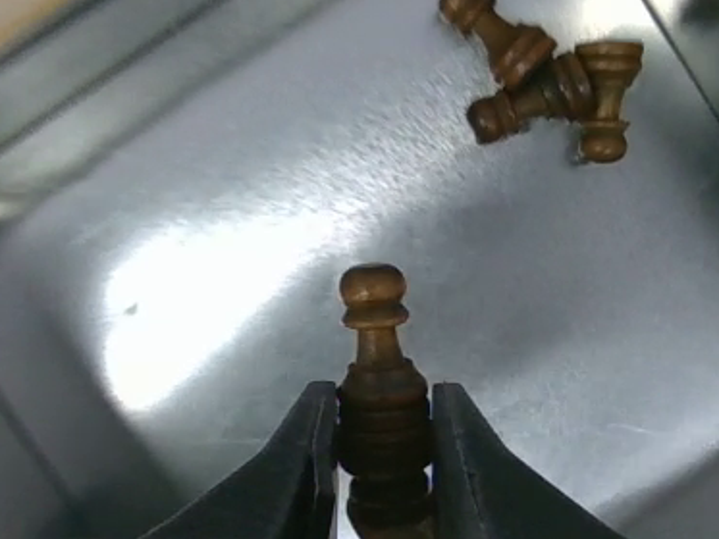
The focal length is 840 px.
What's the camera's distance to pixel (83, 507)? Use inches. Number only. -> 8.0
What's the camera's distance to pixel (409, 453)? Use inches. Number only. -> 5.4
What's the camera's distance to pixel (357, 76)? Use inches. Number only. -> 8.0
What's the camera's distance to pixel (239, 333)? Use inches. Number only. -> 8.0
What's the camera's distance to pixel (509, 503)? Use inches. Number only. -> 3.5
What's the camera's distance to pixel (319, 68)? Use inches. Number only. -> 8.0
